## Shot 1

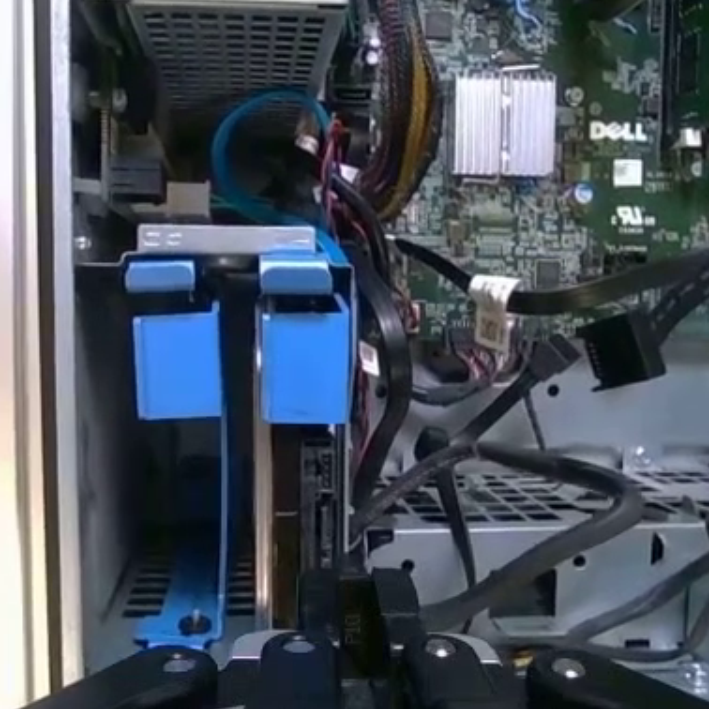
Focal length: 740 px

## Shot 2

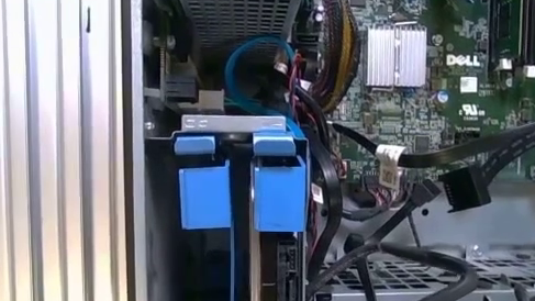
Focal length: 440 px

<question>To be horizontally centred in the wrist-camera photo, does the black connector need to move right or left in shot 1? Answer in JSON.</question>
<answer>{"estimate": "left"}</answer>
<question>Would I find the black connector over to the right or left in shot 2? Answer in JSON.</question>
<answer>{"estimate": "right"}</answer>
